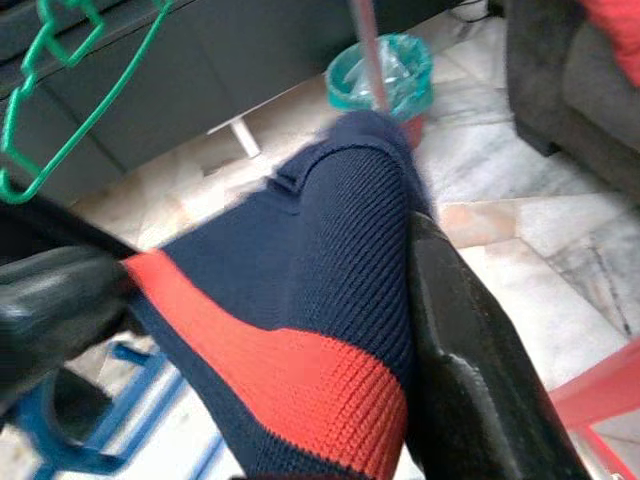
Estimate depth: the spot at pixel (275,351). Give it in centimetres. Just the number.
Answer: 6.4
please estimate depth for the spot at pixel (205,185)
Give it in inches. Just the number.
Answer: 47.4
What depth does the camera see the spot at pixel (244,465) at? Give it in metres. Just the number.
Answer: 0.059
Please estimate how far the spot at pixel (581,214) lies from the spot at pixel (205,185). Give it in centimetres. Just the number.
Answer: 98.3
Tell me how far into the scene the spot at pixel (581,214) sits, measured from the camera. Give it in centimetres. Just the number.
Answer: 85.9
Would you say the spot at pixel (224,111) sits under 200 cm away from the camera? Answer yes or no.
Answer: yes
